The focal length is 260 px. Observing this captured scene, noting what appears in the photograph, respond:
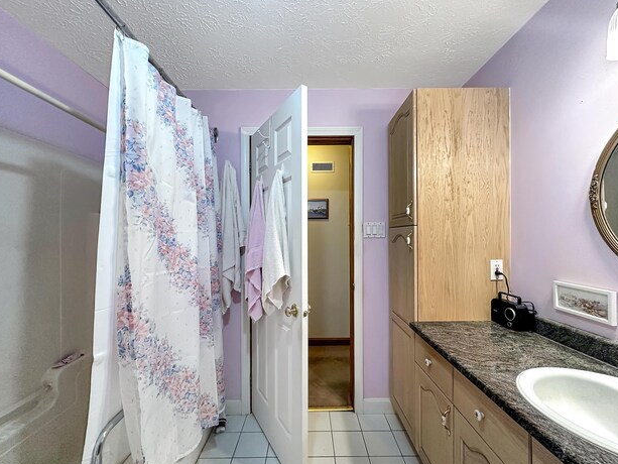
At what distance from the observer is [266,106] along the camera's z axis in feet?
6.29

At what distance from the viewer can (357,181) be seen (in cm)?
191

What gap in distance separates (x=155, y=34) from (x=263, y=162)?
85 cm

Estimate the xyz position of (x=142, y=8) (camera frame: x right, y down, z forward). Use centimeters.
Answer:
(-79, -106, 122)

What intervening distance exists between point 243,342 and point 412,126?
1818mm

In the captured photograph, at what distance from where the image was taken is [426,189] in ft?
4.67

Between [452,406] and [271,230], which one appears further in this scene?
[271,230]

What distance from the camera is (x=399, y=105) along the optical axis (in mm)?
1921

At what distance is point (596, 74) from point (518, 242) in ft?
2.49

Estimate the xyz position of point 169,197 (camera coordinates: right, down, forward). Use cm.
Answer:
(-59, -15, 109)

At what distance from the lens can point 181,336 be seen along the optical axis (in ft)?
3.74

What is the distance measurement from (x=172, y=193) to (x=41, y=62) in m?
1.01

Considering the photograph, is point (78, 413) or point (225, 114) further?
point (225, 114)

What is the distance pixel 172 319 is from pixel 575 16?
7.01ft

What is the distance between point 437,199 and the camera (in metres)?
1.42

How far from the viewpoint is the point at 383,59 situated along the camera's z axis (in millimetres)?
1576

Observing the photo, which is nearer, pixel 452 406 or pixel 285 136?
pixel 452 406

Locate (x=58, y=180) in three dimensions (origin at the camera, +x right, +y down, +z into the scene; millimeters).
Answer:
(-1203, -250, 1229)

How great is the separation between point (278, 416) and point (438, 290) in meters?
1.17

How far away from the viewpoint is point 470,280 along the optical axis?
4.63 feet

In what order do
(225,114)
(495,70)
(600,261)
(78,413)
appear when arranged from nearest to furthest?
(600,261) < (78,413) < (495,70) < (225,114)

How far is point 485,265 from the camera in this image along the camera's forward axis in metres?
1.42

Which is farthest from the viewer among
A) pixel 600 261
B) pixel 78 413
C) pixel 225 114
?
pixel 225 114
